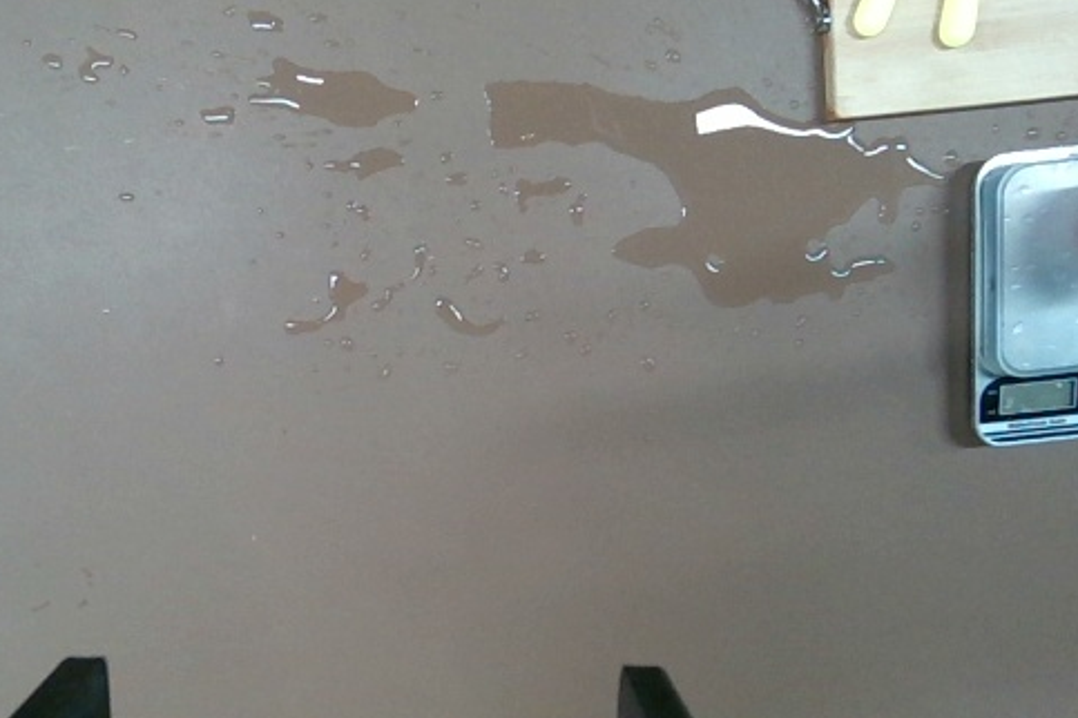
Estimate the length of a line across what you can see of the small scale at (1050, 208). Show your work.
Physical span ≈ 20.2 cm
Edges: (1050, 150), (1050, 440)
Span in the image = 440 - 150 = 290 px
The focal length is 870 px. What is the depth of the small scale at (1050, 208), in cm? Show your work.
Distance = focal length × physical span / span in the image = 870 × 20.2 / 290 = 60.6 cm
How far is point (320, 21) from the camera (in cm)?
57.6
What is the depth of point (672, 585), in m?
0.648
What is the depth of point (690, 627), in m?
0.654
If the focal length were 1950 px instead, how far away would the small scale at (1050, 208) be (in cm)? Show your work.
Distance = focal length × physical span / span in the image = 1950 × 20.2 / 290 = 135.8 cm
